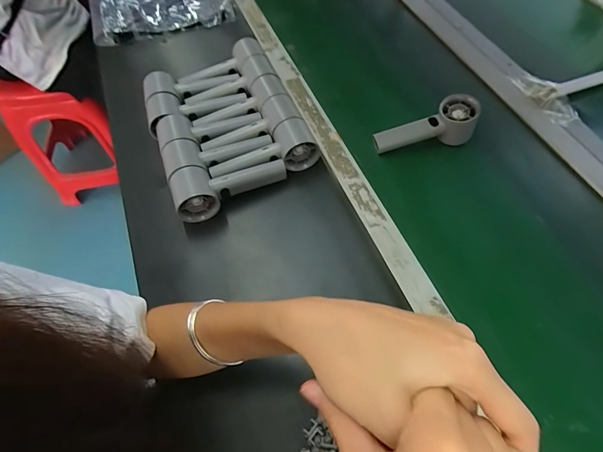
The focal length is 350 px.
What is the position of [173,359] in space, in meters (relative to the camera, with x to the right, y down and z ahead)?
(-0.121, 0.127, 0.335)

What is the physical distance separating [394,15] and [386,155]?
0.501 meters

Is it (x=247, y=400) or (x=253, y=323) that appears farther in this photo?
(x=247, y=400)

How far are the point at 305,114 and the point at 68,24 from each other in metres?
0.753

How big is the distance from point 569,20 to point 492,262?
0.850 metres

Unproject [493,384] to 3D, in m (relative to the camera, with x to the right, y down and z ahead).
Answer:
(0.087, 0.071, 0.156)

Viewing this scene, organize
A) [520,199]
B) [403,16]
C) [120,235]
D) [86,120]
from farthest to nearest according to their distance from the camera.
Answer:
[120,235], [86,120], [403,16], [520,199]

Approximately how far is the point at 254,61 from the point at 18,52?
700 millimetres

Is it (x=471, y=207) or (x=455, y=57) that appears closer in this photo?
(x=471, y=207)

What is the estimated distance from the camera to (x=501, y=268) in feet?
1.691

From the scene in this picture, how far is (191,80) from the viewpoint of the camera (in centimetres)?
58.4

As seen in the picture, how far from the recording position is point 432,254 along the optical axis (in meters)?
0.547

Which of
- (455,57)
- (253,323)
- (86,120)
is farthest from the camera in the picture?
(86,120)

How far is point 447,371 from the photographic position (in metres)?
0.160

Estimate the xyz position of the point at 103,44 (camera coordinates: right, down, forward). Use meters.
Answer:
(-0.384, -0.352, 0.689)

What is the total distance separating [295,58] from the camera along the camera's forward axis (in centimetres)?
67.7

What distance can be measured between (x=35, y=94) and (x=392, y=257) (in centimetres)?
108.2

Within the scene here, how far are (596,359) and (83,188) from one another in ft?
4.882

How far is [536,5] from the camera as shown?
3.248 ft

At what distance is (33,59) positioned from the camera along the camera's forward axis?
2.929 feet

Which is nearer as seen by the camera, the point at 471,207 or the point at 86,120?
the point at 471,207

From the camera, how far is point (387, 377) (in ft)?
0.538

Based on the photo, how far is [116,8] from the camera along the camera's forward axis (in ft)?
2.331
